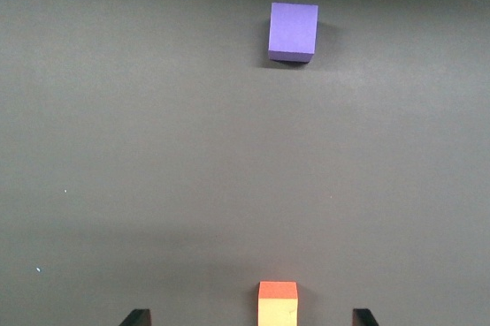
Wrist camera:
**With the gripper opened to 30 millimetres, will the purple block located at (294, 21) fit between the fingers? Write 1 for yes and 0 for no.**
0

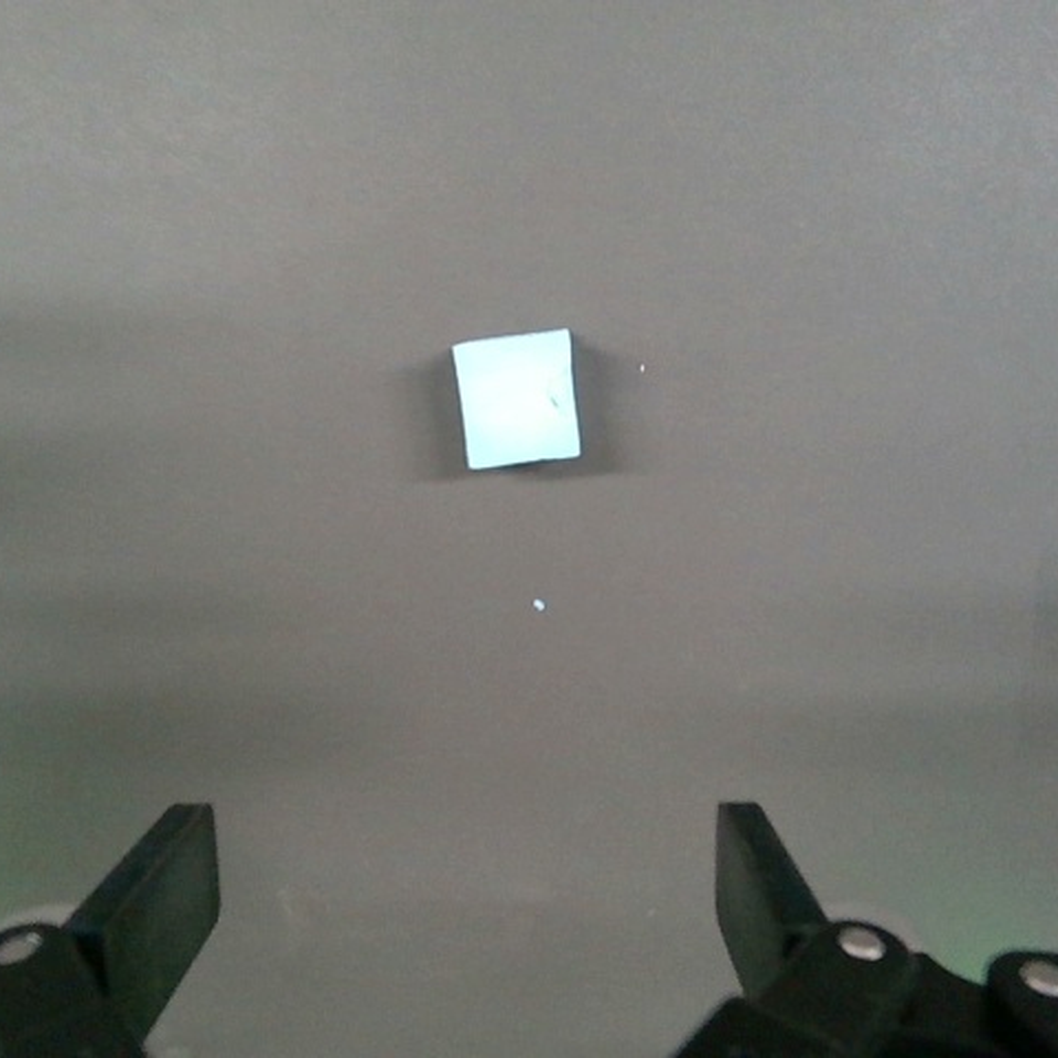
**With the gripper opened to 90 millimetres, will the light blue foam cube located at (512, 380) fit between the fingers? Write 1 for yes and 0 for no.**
1

